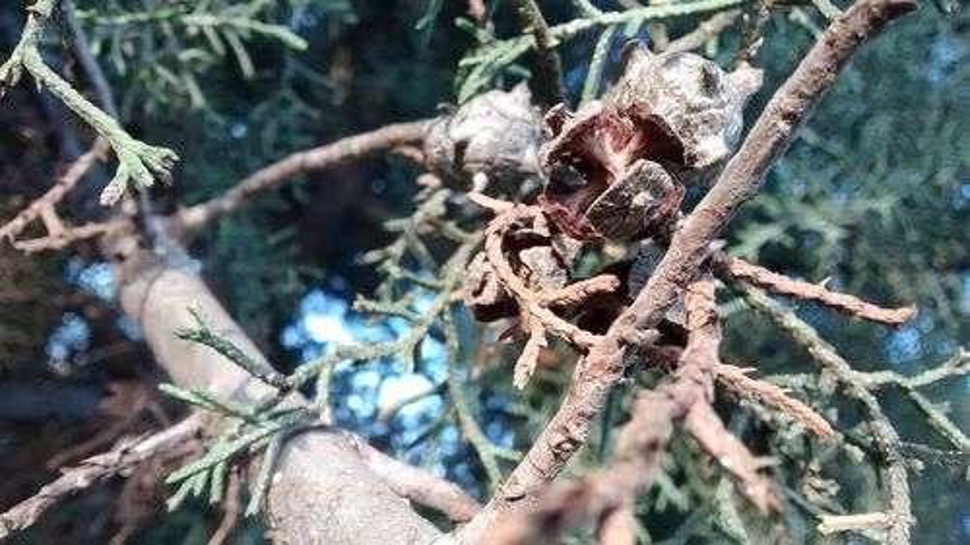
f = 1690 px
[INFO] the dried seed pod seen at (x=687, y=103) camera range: 10 inches
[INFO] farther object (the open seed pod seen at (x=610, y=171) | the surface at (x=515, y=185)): the surface at (x=515, y=185)
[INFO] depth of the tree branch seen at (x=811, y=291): 9 inches
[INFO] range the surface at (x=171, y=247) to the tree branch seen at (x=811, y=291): 7 inches
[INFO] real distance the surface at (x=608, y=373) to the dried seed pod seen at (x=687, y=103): 2 inches
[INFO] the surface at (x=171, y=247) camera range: 14 inches
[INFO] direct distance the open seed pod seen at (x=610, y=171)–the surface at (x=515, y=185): 2 inches
